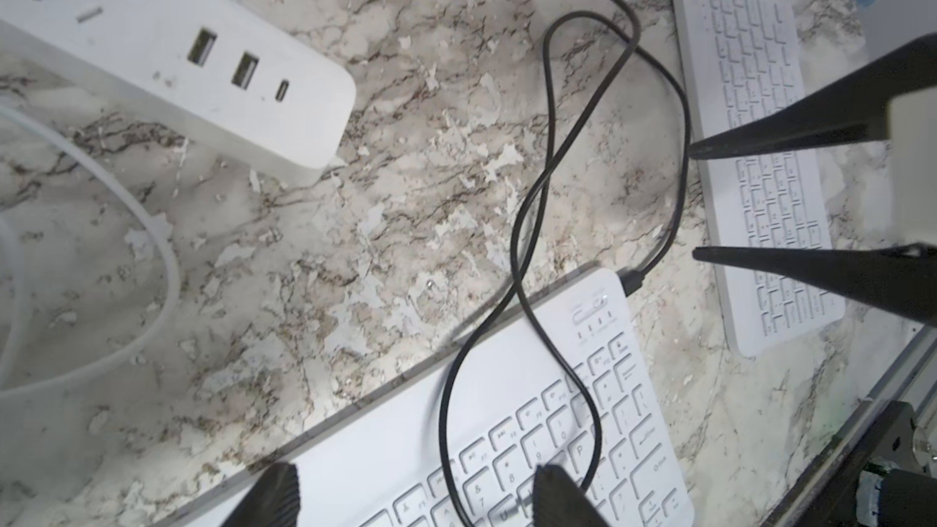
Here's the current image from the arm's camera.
Input: Which way should the end effector shift to line up with the power strip located at 97,19, left or right? Return JSON.
Output: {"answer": "left"}
Input: Is the plug located at 632,282 rightward of where the gripper currently is? Return JSON.
Output: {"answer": true}
Input: Determine the axial distance between the fingertips and the power strip located at 97,19. Report lengths in inches. Return JSON.
Output: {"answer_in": 3.2}
